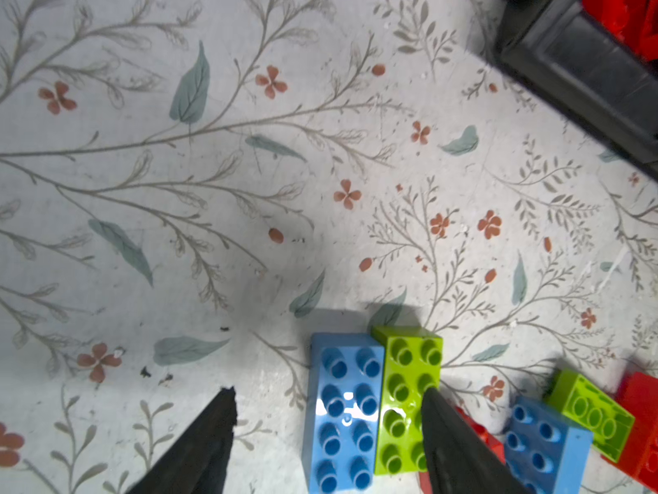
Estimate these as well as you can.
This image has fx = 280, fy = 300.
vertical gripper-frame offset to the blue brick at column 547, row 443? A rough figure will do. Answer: down: 73 millimetres
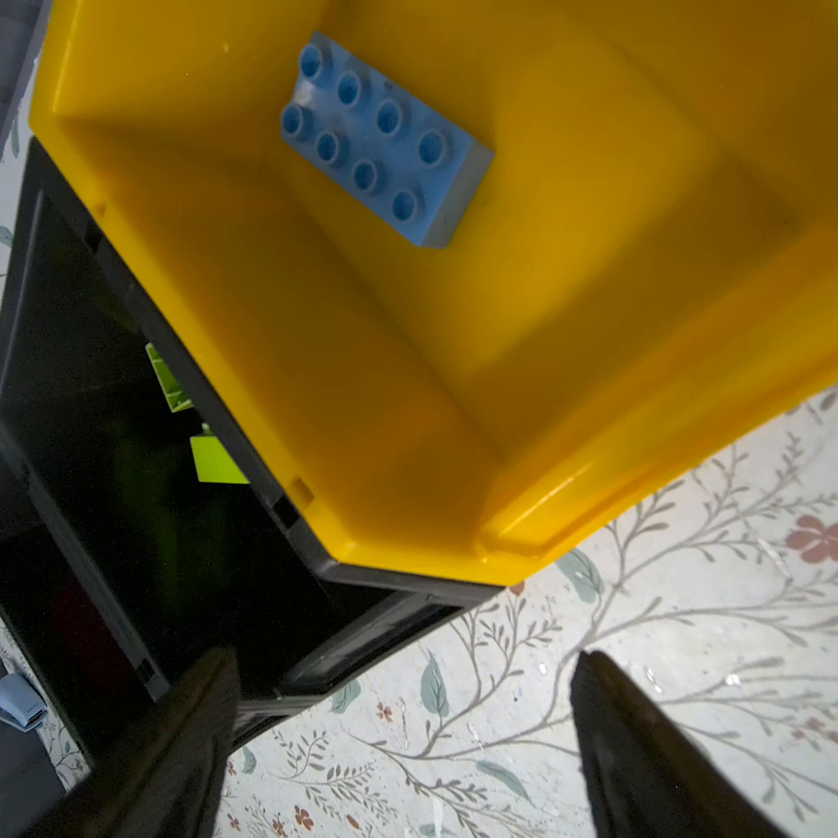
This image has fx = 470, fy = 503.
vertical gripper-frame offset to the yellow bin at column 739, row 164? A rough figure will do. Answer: up: 87 millimetres
